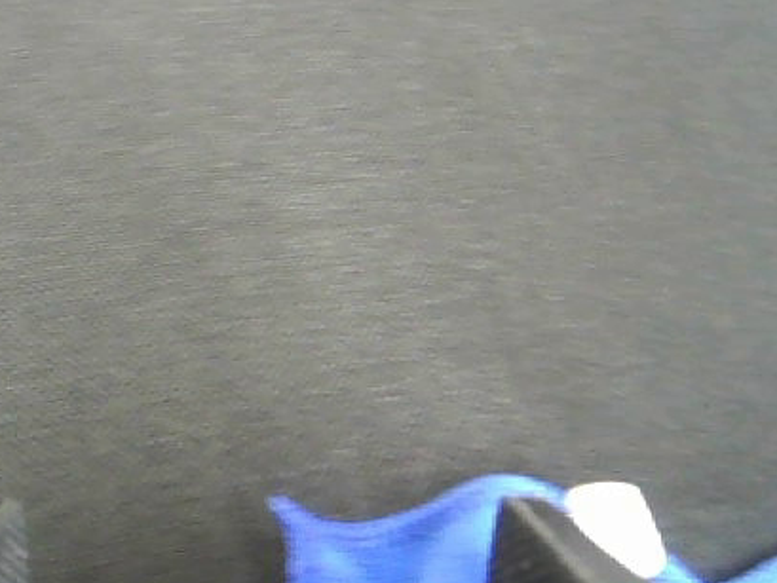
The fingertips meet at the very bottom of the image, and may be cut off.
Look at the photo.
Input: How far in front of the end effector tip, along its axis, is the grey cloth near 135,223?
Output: 5.0 inches in the pointing direction.
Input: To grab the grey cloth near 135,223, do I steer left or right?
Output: left
